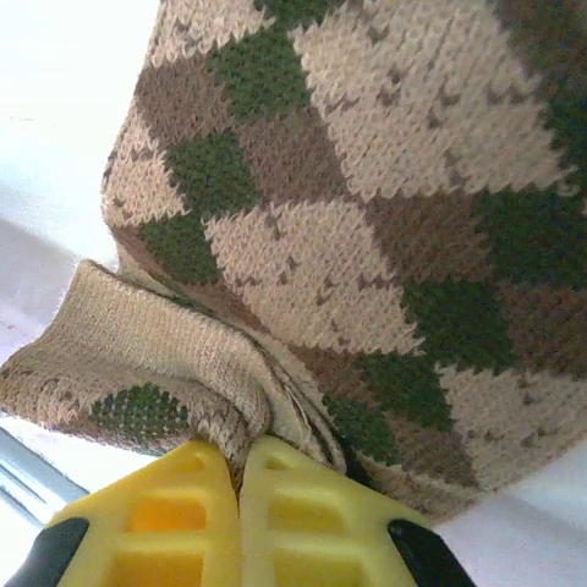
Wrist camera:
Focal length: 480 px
left/right + up/down from the gripper axis to the brown-tan argyle knit sock at (366, 196)
Use centimetres. Number only. Use signs: + is right and up.
Answer: 2, 5
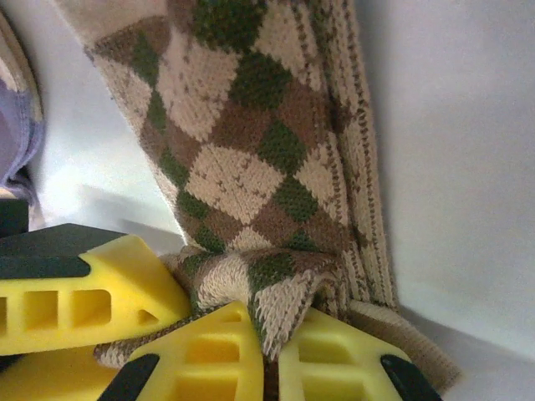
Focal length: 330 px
left/right + up/down from the gripper axis to the brown-tan argyle knit sock at (242, 95)
Use centimetres. Number only. Count right and up as positive.
Answer: -1, 6
